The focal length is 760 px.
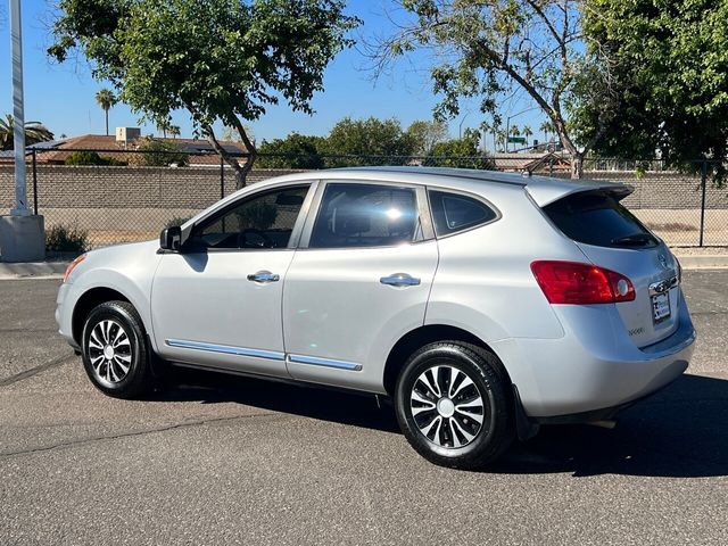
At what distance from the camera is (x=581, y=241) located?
427 cm

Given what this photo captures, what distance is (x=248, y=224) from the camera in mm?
5410

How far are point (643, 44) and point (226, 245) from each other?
11.3 m

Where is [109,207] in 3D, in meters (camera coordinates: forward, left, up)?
(29.94, 10.05, 2.59)

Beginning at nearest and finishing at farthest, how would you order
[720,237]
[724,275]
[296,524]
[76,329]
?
[296,524]
[76,329]
[724,275]
[720,237]

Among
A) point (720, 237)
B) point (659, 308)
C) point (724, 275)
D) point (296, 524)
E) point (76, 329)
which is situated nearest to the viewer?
point (296, 524)

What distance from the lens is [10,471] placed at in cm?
442

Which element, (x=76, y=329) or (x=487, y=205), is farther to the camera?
(x=76, y=329)

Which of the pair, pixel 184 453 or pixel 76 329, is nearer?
pixel 184 453

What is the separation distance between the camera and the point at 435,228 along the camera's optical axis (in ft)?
14.9

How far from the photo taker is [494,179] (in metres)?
4.80

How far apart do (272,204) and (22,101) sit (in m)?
10.0

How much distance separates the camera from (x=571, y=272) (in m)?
4.10

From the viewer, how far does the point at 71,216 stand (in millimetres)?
27438

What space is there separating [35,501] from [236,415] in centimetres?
171

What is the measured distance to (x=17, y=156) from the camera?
43.8 ft

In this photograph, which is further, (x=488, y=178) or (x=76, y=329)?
(x=76, y=329)

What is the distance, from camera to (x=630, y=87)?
14.9 meters

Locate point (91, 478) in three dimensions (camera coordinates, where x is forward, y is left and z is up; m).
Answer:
(4.32, 1.56, -1.17)

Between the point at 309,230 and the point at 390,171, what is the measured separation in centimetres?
66

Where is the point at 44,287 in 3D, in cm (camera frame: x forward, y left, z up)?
(1178, 496, -22)

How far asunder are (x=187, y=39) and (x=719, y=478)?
37.7 ft

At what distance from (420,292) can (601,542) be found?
1633 millimetres
